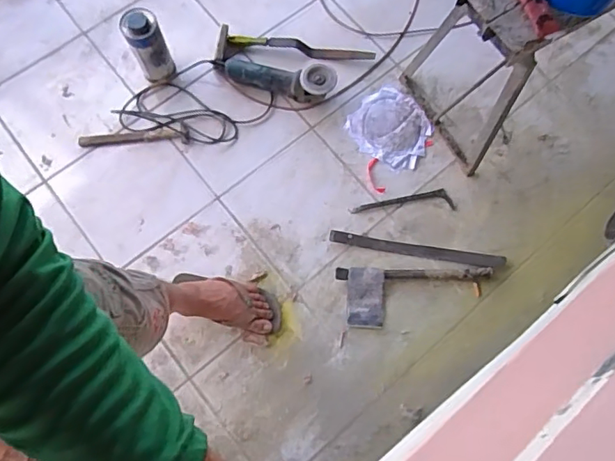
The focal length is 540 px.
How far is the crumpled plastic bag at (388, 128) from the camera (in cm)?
139.6
